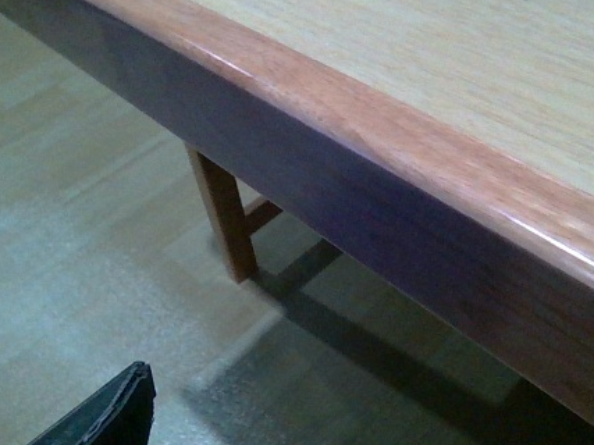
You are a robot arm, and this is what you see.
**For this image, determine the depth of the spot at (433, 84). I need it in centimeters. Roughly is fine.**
Roughly 18 centimeters

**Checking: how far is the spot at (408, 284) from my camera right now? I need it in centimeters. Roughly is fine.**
Roughly 14 centimeters

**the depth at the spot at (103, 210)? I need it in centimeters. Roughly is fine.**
Roughly 114 centimeters

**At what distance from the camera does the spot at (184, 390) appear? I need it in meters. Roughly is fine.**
Roughly 0.85 meters

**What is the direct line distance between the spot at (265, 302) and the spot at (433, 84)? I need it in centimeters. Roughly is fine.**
Roughly 79 centimeters

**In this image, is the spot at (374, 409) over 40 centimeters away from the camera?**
Yes

